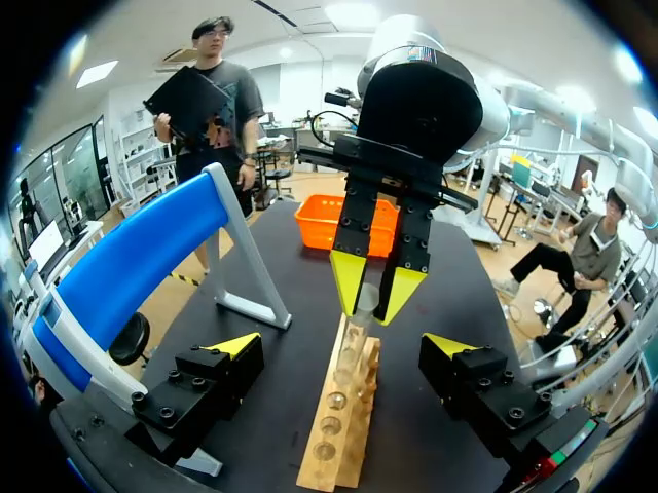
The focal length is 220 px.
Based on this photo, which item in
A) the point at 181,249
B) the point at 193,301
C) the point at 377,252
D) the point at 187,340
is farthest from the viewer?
the point at 377,252

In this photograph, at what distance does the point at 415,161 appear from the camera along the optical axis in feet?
0.427

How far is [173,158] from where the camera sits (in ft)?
7.082

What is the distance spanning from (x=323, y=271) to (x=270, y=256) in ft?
0.456

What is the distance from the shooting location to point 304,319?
14.90 inches

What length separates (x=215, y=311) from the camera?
1.221 ft

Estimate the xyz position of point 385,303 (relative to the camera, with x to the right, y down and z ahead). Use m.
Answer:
(0.027, 0.028, 0.128)

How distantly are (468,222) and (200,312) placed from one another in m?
2.626

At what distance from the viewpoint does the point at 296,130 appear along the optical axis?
3378 mm

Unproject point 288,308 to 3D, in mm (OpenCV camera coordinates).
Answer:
(-96, 97, 397)

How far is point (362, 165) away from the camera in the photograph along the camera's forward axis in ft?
0.436

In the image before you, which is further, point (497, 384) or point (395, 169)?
point (395, 169)

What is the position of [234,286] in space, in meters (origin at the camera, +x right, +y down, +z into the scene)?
(-0.225, 0.063, 0.431)

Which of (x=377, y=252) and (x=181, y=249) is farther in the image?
(x=377, y=252)

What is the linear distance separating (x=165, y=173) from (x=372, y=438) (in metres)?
5.122

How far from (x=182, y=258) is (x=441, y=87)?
0.255 meters

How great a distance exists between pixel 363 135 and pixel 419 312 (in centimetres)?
36.1

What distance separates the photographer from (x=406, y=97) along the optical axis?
0.282 feet

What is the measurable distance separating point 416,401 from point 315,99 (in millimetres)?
5529

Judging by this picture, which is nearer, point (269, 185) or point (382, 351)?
point (382, 351)

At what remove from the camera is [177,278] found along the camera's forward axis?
145.0cm

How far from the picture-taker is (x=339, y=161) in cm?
13.6

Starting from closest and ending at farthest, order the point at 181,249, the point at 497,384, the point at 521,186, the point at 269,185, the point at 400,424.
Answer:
the point at 497,384 → the point at 181,249 → the point at 400,424 → the point at 521,186 → the point at 269,185
